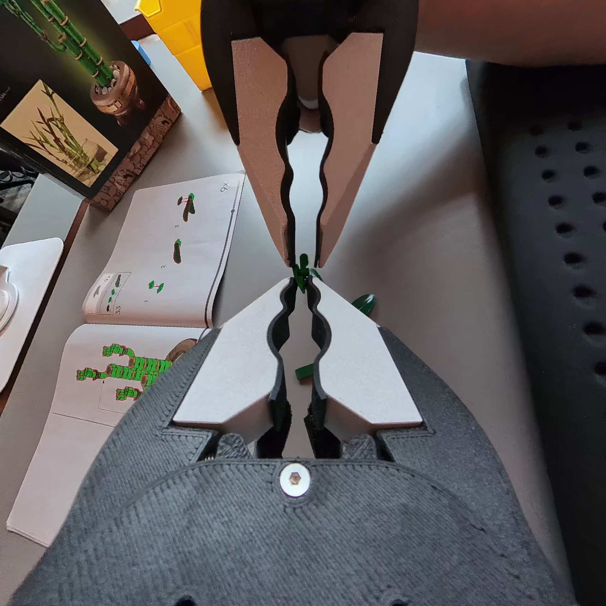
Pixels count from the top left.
Operator: Tell which is farther away: the surface at (329, 164) or the yellow bin at (177, 39).
Robot: the yellow bin at (177, 39)
Operator: I'd like to know the distance between the grey table at (410, 229) and the surface at (142, 347). In centimetres, please.
Robot: 27.4 centimeters
Operator: Depth to the grey table at (410, 229), please. In centimetres, please.
Robot: 21.7 centimeters
